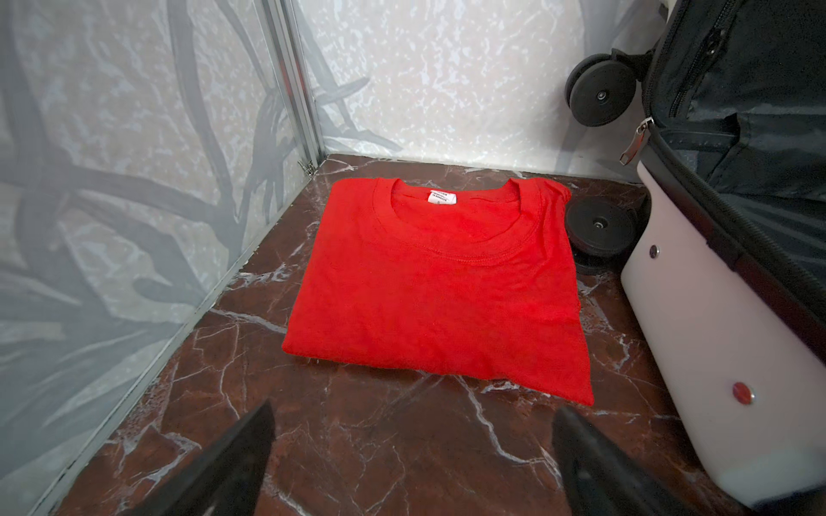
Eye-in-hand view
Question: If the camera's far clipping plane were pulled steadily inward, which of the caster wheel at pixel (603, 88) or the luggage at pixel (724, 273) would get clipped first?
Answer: The caster wheel

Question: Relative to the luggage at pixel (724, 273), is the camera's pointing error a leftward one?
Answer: Yes

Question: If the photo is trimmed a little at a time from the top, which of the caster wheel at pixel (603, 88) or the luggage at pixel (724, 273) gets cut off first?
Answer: The caster wheel

